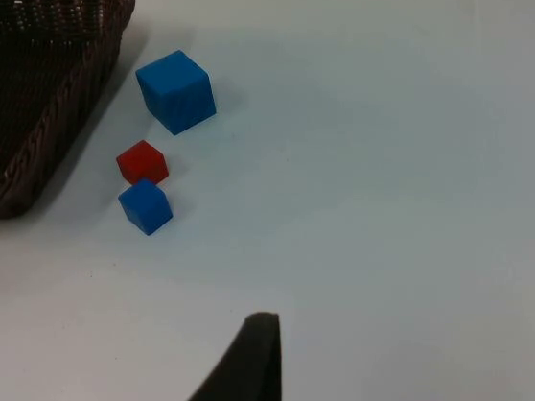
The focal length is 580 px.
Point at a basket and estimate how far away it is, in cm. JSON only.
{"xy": [62, 26], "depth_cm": 62.7}
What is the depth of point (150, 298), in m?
0.45
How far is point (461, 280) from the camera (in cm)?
44.7
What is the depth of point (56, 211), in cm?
50.8
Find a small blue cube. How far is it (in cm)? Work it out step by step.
Location: (175, 86)
Edges: (161, 59), (194, 124)
Size in pixels = √((194 − 161)² + (124 − 59)²) = 73 px
Physical size ≈ 6.7 cm
Depth = focal length × physical size / size in pixels = 580 × 6.7 / 73 = 53.2 cm
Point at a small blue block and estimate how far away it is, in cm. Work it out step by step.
Location: (144, 201)
Edges: (132, 186), (160, 226)
Size in pixels = √((160 − 132)² + (226 − 186)²) = 49 px
Physical size ≈ 4.0 cm
Depth = focal length × physical size / size in pixels = 580 × 4.0 / 49 = 47.3 cm
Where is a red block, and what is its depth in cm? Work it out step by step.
Location: (141, 162)
Edges: (124, 178), (161, 153)
Size in pixels = √((161 − 124)² + (178 − 153)²) = 45 px
Physical size ≈ 3.9 cm
Depth = focal length × physical size / size in pixels = 580 × 3.9 / 45 = 50.3 cm
